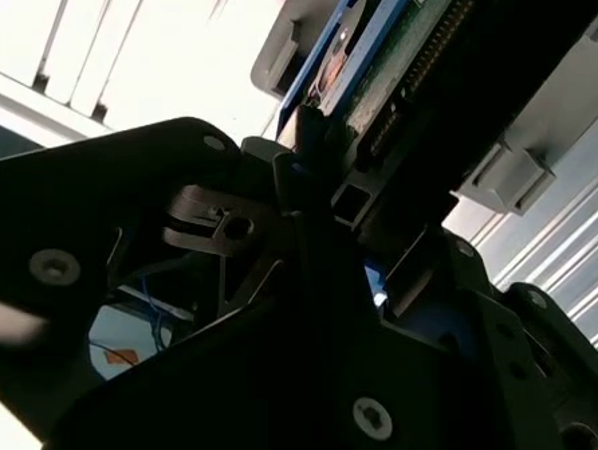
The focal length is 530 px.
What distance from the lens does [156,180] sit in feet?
0.322

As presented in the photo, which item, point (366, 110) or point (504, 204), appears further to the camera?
point (504, 204)

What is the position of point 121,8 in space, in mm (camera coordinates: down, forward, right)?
(-129, 312, -106)

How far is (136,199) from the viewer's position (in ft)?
0.310

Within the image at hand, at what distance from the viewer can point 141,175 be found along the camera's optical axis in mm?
96

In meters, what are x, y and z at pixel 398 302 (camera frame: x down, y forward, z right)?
(0.019, 0.128, 0.024)

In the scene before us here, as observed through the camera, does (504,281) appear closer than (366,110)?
No

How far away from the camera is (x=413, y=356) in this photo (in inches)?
3.41

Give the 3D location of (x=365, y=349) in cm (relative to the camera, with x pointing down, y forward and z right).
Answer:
(1.8, 7.7, 1.0)

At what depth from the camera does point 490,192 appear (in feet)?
1.205

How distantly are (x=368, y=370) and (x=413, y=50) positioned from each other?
2.89 inches

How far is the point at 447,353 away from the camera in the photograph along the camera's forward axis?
0.092 metres

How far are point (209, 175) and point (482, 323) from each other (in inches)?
2.32

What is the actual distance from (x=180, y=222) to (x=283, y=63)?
0.211 m

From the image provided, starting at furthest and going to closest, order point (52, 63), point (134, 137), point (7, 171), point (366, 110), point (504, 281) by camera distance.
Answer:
point (504, 281), point (52, 63), point (366, 110), point (134, 137), point (7, 171)

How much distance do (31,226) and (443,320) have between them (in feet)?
0.249

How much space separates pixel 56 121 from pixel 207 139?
288 mm

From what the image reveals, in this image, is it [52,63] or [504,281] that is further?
[504,281]

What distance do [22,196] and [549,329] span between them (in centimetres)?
10.5

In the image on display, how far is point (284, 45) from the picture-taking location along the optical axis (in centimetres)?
30.6

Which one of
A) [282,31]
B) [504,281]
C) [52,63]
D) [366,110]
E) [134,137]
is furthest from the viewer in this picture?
[504,281]

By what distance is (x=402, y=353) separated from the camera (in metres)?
0.086

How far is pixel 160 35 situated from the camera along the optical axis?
32.0 cm
